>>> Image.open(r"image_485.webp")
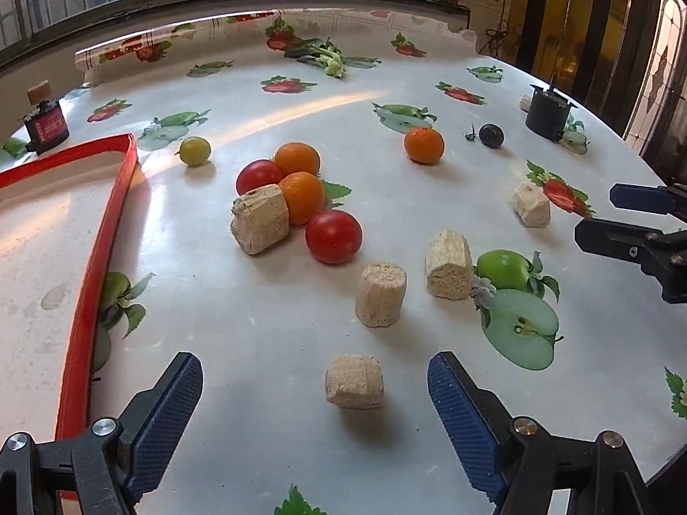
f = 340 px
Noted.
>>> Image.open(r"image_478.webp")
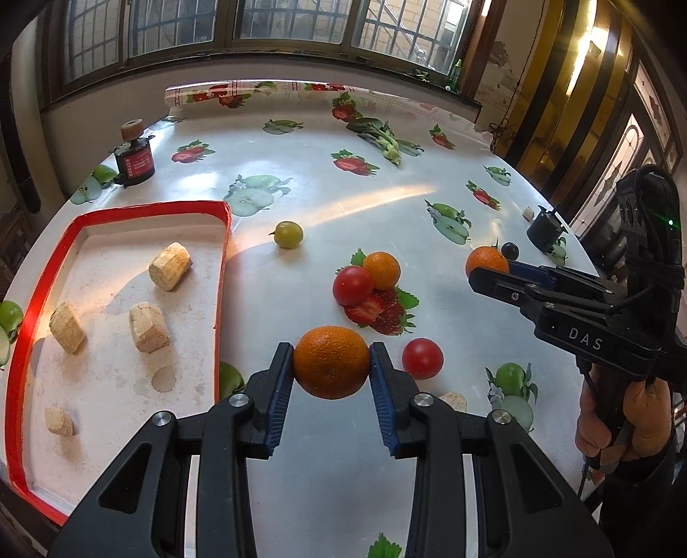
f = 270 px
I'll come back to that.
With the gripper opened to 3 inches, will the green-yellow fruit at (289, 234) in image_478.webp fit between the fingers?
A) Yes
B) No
A
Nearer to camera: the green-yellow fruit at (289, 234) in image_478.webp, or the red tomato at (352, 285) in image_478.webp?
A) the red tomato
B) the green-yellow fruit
A
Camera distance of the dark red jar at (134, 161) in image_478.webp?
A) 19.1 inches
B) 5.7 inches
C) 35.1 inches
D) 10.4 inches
D
